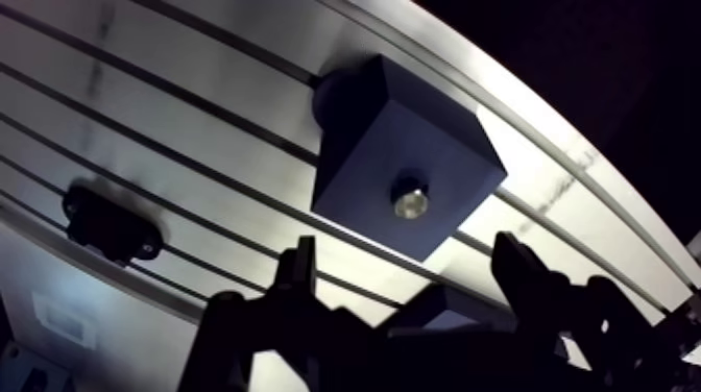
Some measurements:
Prompt: ok so the spot at pixel (169, 304) and the spot at pixel (415, 97), which one is further away from the camera in this shot
(A) the spot at pixel (415, 97)
(B) the spot at pixel (169, 304)
Response: B

Prompt: ok so the dark square block at (402, 146) and the spot at pixel (625, 89), which one is further away from the camera in this shot
(A) the dark square block at (402, 146)
(B) the spot at pixel (625, 89)
Response: B

Prompt: ok so the spot at pixel (177, 133) and the spot at pixel (462, 234), which one is further away from the camera in this shot
(A) the spot at pixel (462, 234)
(B) the spot at pixel (177, 133)
Response: A

Prompt: Let me know the depth of the spot at pixel (174, 128).
(A) 26.2 centimetres
(B) 13.2 centimetres
Response: A

Prompt: Depth estimate for the spot at pixel (159, 185), please.
(A) 141.2 centimetres
(B) 49.5 centimetres
(C) 83.6 centimetres
(D) 29.3 centimetres
Response: D

